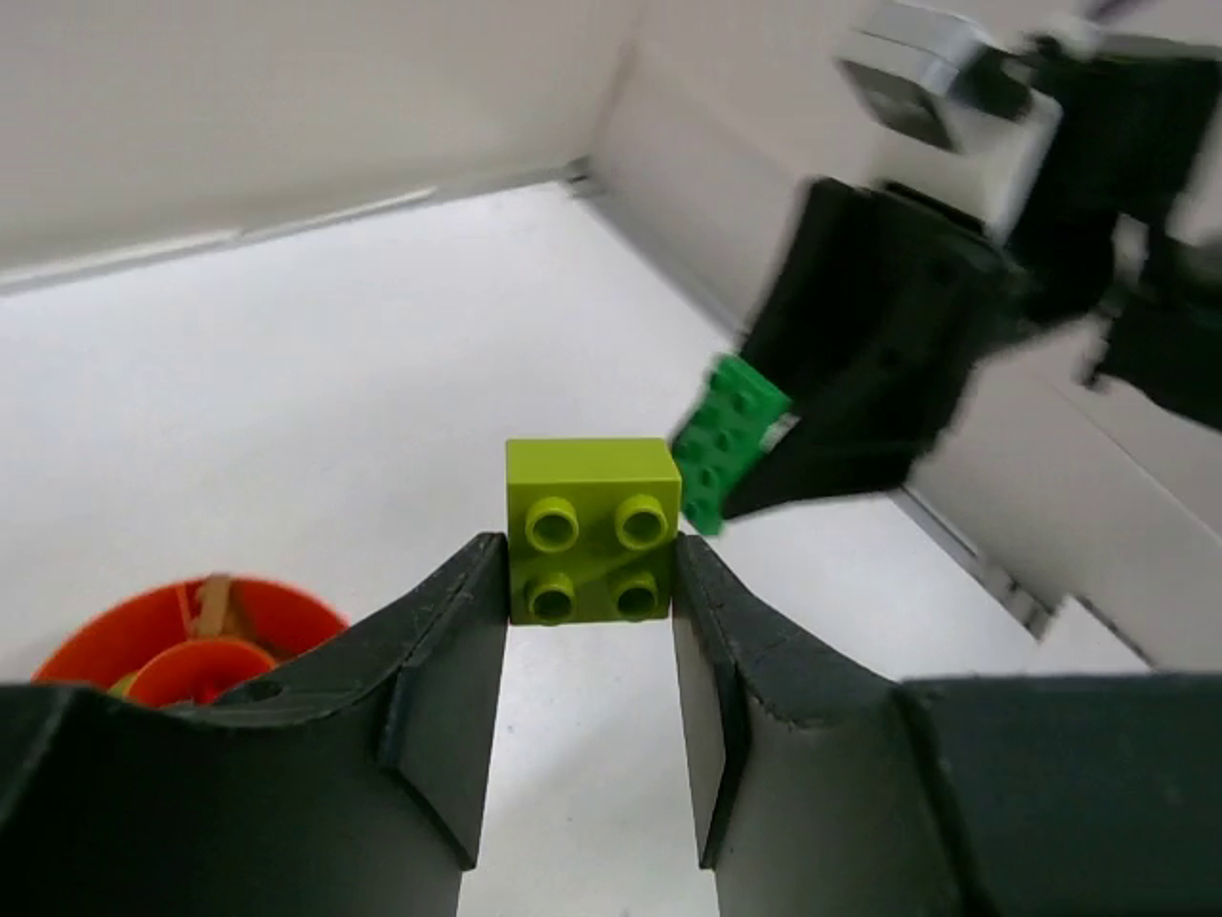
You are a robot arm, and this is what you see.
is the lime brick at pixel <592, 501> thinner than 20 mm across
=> No
